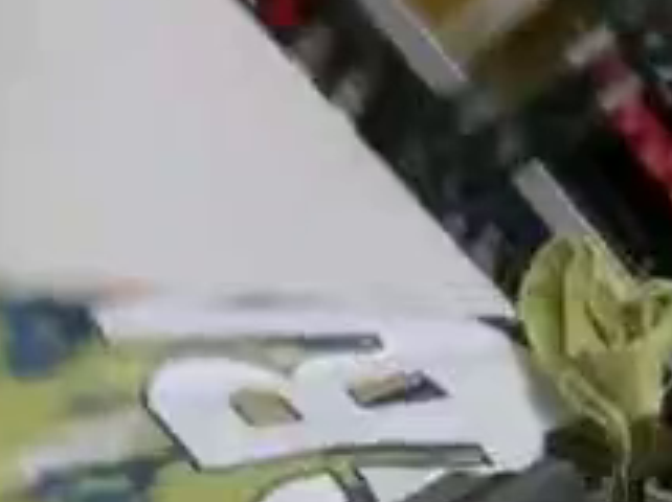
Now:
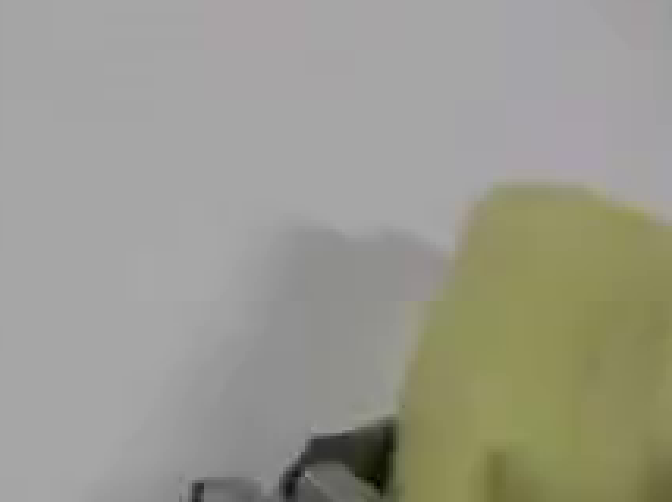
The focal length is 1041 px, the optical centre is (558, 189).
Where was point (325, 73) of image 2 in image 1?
out of view
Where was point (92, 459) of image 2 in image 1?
out of view
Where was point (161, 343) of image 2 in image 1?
out of view
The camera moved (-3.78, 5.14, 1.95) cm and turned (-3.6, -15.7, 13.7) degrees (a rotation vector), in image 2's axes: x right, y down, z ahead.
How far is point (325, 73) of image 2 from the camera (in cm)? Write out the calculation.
Match in image 1: out of view, so can't triangulate
Estimated depth ≈ 31.7 cm
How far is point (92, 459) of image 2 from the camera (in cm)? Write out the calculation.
Match in image 1: out of view, so can't triangulate
Estimated depth ≈ 18.5 cm
